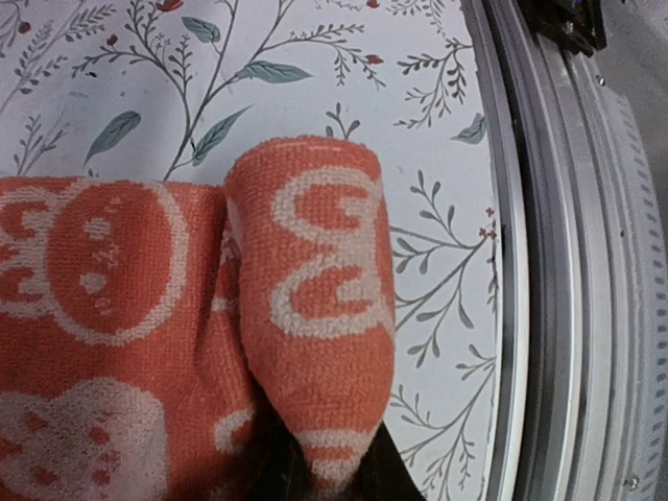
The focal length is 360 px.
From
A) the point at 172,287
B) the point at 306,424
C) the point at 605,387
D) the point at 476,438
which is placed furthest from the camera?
the point at 605,387

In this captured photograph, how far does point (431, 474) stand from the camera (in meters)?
0.109

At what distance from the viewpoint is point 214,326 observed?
89 mm

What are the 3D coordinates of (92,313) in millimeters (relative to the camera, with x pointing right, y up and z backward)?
(-67, -19, -83)

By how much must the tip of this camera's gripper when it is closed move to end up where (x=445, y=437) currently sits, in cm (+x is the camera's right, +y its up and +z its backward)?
(4.2, -1.9, -2.0)

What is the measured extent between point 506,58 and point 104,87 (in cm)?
22.7

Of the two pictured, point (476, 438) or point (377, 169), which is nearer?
point (377, 169)

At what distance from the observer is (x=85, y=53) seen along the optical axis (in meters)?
0.113

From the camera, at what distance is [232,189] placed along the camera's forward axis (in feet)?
0.278

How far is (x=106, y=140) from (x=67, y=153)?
0.017 meters

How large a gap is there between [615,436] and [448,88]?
20.9cm

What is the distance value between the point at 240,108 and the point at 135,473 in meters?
0.128

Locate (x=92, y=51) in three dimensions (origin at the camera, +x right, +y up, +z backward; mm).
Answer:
(-103, 84, -114)

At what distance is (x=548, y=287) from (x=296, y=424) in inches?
5.92

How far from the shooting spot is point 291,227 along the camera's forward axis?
75 mm

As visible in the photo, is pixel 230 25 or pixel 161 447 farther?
pixel 230 25

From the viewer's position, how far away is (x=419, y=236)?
12.9 centimetres

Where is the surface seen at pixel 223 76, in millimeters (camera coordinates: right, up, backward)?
(-42, 66, -125)

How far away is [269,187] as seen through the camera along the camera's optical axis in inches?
3.03

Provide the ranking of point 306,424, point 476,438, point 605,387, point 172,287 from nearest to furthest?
point 306,424 → point 172,287 → point 476,438 → point 605,387

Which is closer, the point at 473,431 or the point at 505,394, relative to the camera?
the point at 473,431

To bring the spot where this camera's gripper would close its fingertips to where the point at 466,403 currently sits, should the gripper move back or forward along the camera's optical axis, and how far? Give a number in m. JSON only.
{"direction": "forward", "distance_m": 0.025}

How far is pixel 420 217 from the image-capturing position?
0.131 m

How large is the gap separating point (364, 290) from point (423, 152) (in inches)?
3.35

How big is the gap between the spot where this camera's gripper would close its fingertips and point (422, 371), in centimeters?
4.0

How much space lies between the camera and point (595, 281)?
0.493 feet

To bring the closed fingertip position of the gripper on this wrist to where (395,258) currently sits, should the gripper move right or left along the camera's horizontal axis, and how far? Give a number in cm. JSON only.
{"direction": "right", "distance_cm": 2.2}
